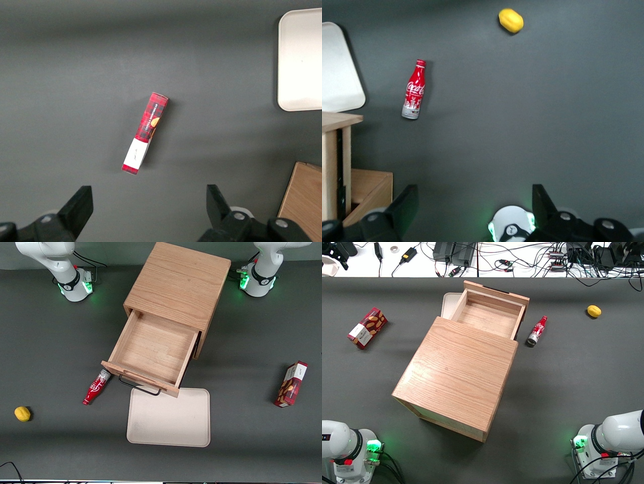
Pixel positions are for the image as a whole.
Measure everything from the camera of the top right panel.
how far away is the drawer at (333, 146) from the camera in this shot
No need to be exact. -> 43 cm.
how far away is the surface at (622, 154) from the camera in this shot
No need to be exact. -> 76 cm.
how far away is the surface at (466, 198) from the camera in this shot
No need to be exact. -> 76 cm.
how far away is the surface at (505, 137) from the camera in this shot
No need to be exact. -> 72 cm.
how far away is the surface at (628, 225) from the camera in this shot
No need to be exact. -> 84 cm.
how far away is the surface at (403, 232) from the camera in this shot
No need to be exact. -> 12 cm.
